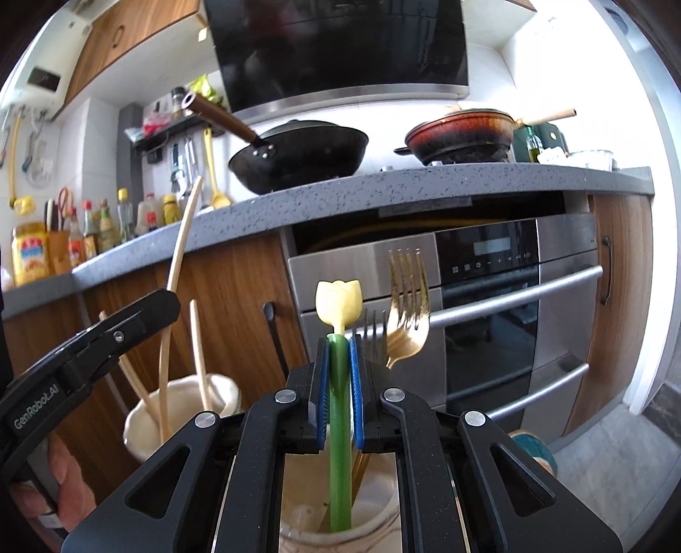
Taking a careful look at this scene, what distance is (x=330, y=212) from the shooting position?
299 millimetres

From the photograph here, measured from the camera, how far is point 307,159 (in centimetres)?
50.6

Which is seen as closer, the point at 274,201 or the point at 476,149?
the point at 274,201

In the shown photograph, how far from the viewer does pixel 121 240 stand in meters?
0.607

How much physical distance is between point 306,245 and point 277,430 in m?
0.310

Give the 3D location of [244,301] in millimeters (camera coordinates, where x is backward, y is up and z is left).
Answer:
(-347, -28, 133)

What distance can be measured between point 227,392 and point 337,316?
8.0 centimetres

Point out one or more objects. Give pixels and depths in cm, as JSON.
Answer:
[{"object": "stainless steel built-in oven", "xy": [489, 306], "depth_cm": 30.8}]

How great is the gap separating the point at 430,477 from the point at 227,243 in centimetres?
34.7

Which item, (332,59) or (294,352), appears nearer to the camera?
(294,352)

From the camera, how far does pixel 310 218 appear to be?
0.300 m

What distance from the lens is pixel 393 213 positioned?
0.435 m

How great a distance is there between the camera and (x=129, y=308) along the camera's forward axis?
89 mm

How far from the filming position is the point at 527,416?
1.325 feet

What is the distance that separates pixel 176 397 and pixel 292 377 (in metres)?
0.114

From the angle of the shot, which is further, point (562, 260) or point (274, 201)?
point (562, 260)

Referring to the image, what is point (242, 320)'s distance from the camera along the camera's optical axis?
0.352 meters

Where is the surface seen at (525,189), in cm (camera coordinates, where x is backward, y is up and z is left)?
(-29.4, 13.3, -26.6)
